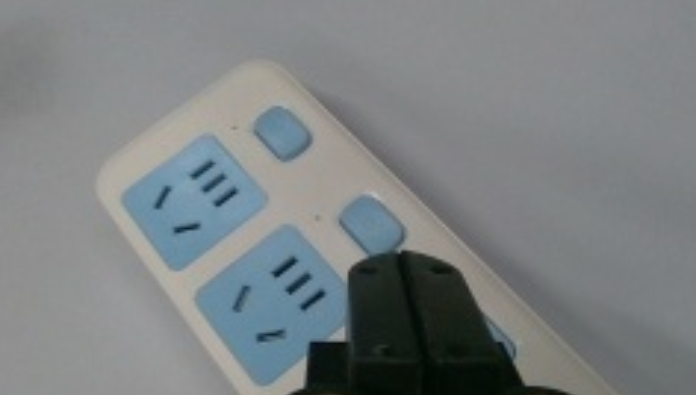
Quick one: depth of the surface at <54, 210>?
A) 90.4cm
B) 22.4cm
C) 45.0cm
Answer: B
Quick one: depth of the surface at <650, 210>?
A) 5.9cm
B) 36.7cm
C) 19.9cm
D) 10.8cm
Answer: C
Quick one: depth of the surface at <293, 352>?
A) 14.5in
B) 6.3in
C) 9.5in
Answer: B
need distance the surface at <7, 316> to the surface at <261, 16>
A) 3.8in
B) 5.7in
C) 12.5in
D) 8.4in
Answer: B
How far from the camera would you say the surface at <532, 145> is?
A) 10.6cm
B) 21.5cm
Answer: B
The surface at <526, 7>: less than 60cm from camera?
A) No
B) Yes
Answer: B
